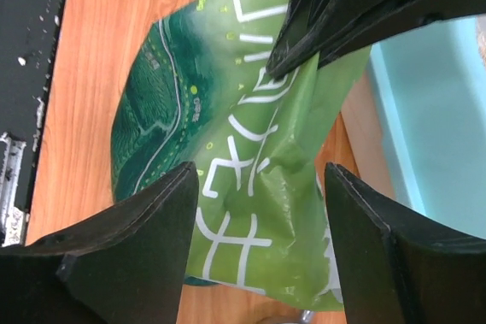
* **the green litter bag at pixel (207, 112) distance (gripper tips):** 69mm
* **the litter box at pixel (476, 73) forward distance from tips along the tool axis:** 111mm
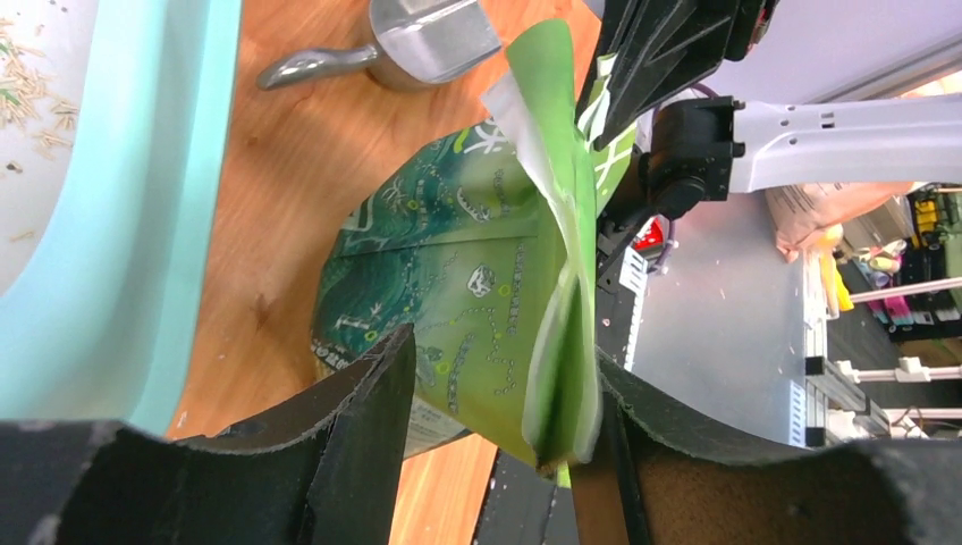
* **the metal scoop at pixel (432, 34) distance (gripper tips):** 356mm
